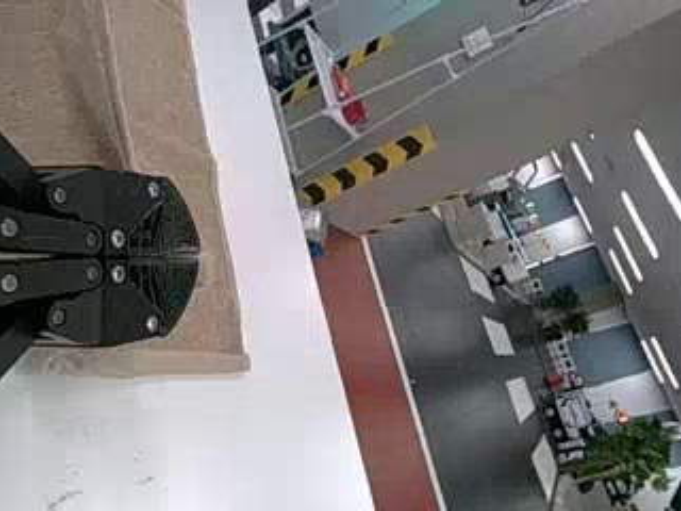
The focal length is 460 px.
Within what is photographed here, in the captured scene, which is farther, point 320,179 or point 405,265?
point 405,265

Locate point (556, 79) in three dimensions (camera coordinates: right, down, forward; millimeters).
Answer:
(960, -781, 2011)

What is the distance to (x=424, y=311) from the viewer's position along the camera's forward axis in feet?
13.108

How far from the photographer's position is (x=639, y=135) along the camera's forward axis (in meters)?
5.638

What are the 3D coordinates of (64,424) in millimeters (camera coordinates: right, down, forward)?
(-146, 90, 247)

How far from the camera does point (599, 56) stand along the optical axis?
192.6 cm

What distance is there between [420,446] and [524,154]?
1837 mm

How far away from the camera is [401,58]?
7.796ft

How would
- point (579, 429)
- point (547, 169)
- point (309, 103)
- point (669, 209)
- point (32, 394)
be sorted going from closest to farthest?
point (32, 394)
point (309, 103)
point (669, 209)
point (579, 429)
point (547, 169)

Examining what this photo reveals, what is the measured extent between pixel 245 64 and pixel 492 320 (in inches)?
276.74

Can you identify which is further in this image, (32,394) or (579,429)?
(579,429)

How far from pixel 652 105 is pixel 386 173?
148.6cm

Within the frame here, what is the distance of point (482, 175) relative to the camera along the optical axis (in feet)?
8.898

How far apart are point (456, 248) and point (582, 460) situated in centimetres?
402.2

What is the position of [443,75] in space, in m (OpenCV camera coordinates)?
(0.505, -0.880, 2.237)

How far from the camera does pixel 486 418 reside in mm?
4419

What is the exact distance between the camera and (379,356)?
2.793m

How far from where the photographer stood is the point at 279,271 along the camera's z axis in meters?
0.500

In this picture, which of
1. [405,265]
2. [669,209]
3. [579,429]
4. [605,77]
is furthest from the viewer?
[579,429]

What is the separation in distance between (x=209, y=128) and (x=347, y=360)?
2.046m

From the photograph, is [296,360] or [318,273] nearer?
[296,360]

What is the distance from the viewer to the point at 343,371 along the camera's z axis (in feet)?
7.601

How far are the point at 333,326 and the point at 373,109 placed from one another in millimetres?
1148
